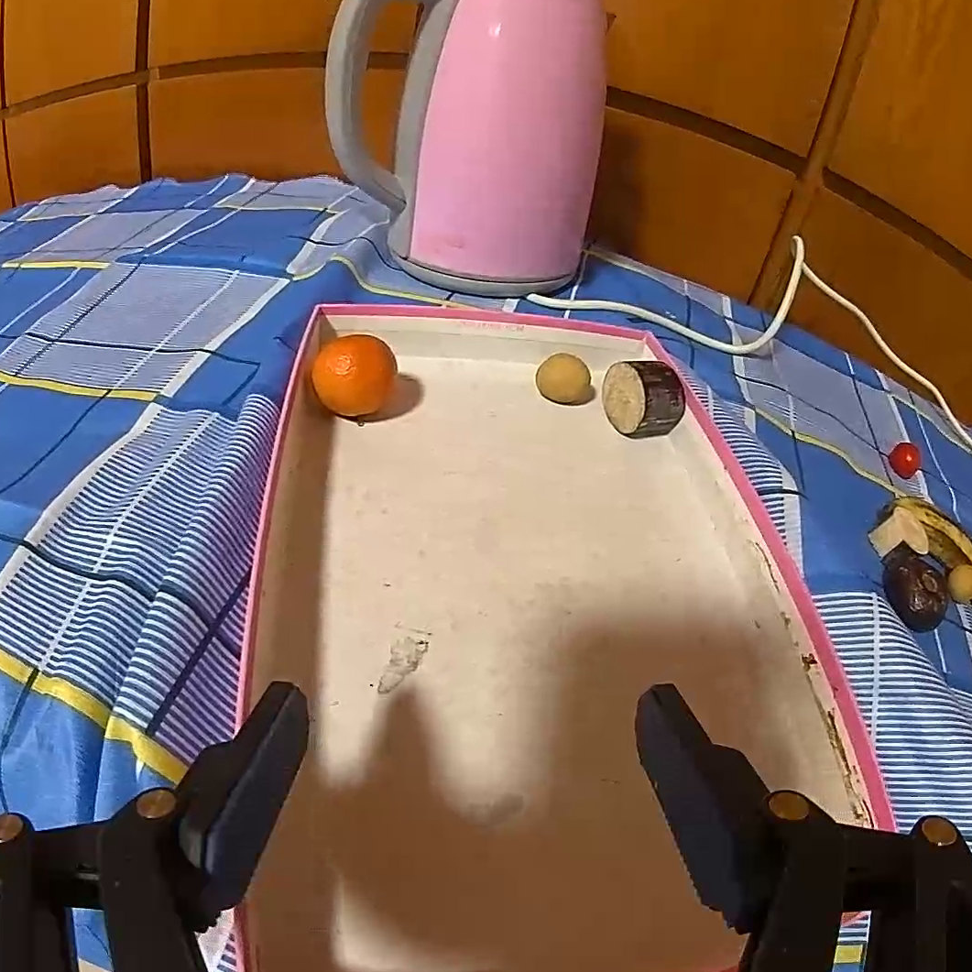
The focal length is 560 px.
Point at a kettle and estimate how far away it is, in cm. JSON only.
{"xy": [503, 121], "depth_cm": 27.0}
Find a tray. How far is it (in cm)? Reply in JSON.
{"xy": [741, 493], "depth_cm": 22.2}
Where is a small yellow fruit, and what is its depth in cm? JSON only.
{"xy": [562, 379], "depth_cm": 27.1}
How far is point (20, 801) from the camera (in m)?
0.122
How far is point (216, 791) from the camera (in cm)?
7.4
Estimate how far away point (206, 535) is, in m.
0.174
